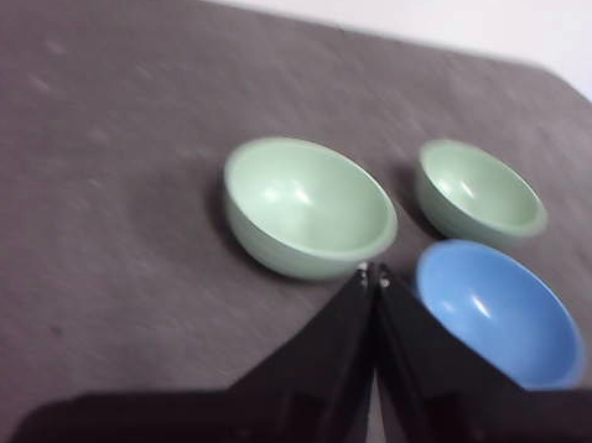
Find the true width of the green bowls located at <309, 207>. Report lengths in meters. Something like 0.139 meters.
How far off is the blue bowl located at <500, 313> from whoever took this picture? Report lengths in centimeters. Approximately 48.1 centimeters.
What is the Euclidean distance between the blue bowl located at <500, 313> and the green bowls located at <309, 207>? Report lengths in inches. It's about 7.4 inches.
